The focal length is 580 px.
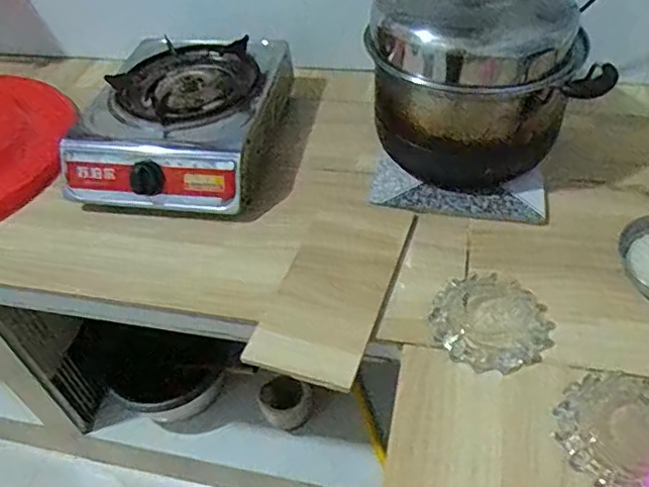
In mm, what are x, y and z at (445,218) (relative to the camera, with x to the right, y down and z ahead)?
(167, -34, 797)

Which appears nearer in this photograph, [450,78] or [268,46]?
[450,78]

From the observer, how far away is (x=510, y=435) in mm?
585

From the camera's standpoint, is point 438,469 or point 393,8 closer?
point 438,469

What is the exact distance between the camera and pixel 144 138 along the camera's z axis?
0.828 metres

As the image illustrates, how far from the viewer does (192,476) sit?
122.4 cm

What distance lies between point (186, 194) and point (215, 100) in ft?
0.612

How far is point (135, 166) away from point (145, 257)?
13.1cm

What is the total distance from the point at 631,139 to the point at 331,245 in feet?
1.654

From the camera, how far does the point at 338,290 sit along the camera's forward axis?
28.47 inches

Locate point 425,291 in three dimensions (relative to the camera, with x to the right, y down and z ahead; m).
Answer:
(0.125, 0.059, 0.715)

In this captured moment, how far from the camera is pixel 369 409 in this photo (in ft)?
3.709

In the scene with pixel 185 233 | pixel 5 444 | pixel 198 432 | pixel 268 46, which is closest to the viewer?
pixel 185 233

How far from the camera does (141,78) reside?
0.937 meters

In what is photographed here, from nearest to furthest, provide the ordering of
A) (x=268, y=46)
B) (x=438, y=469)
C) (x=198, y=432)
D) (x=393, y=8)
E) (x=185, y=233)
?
1. (x=438, y=469)
2. (x=393, y=8)
3. (x=185, y=233)
4. (x=268, y=46)
5. (x=198, y=432)

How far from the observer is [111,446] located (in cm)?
121.9

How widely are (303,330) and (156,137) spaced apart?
1.200 ft

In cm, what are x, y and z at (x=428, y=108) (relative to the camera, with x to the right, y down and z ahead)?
(13.4, -17.5, 74.8)

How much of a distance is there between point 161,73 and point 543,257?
2.220ft

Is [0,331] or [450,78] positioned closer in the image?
[450,78]

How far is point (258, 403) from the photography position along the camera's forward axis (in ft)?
3.780

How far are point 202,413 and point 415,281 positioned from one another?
650 mm

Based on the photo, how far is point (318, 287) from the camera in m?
0.728
